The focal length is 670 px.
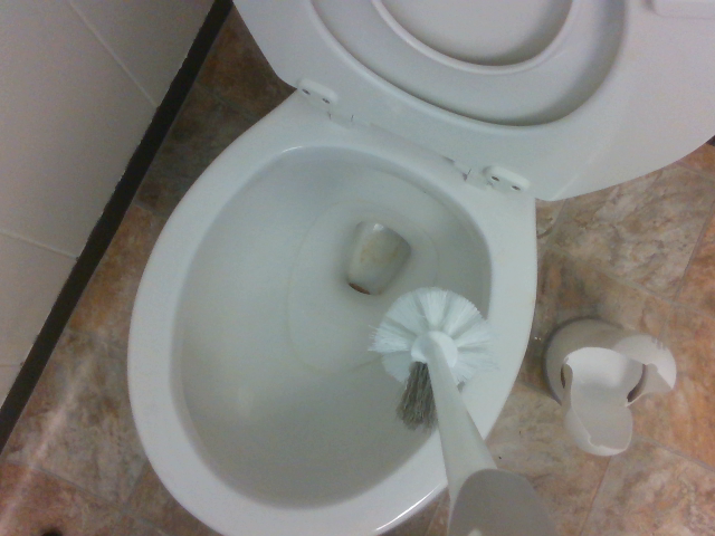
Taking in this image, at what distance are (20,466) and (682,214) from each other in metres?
0.98

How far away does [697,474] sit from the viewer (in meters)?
0.93

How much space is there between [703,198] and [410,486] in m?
0.70

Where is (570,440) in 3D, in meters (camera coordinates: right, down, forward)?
(0.296, 0.234, 0.932)

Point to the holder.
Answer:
[607, 381]

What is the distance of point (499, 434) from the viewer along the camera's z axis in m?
0.93

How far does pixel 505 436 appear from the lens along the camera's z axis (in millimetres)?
932

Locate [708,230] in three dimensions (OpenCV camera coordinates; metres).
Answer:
(0.500, -0.055, 0.962)

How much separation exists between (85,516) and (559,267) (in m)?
0.74

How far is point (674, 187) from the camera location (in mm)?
968

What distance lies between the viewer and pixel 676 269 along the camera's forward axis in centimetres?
95.7

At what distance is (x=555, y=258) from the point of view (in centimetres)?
95.7

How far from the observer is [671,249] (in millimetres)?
959

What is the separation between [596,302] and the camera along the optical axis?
3.122ft

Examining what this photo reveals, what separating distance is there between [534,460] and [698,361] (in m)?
0.27
